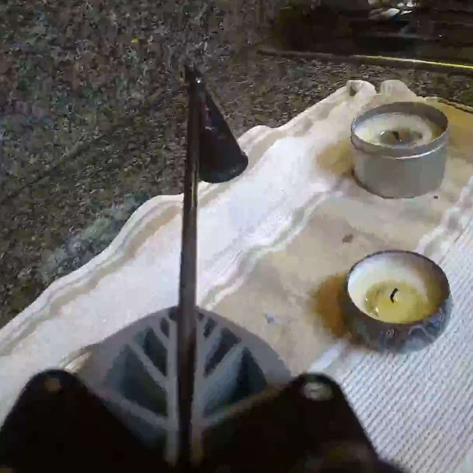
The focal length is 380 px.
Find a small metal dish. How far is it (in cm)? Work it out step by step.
Position in the image: (385, 336)
Opposite edges: (340, 301), (451, 301)
Apparent span = 451 − 340 = 111 px
True span ≈ 6.1 cm
Depth = focal length × true span / apparent span = 380 × 6.1 / 111 = 20.9 cm
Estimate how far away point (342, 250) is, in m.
0.285
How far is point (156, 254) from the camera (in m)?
0.343
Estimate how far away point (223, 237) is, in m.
0.338
